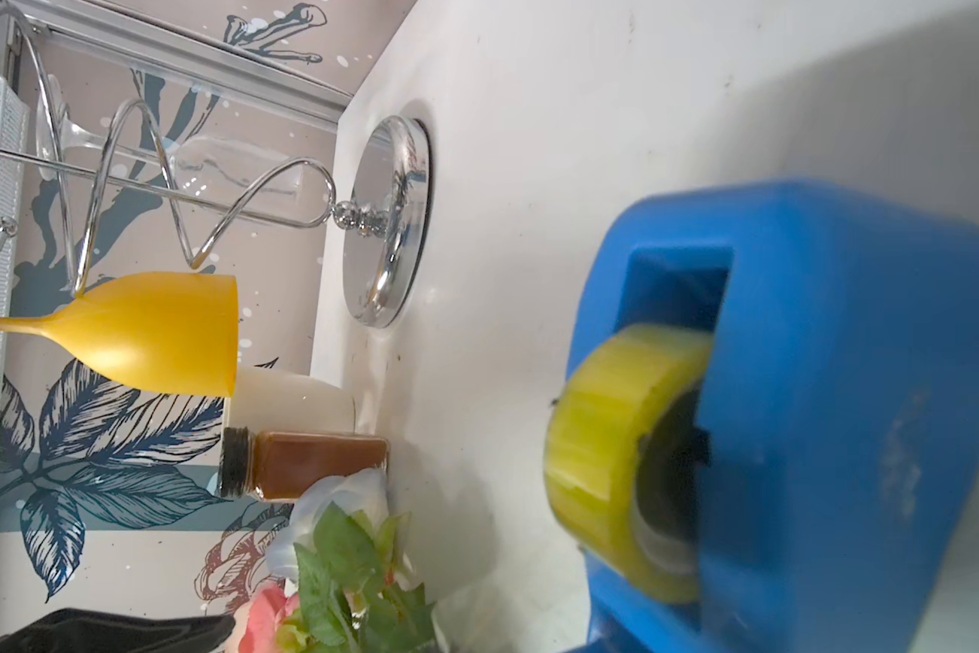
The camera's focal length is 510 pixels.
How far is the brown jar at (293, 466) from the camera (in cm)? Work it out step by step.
Physical size: about 8.7 cm
Opposite edges: (221, 462), (359, 470)
Size in pixels = sqrt((359 - 221)^2 + (470 - 462)^2) = 138 px
Depth = focal length * physical size / size in pixels = 510 * 8.7 / 138 = 32.2 cm
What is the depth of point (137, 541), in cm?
65.5
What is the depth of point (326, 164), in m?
0.688
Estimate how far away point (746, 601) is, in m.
0.084
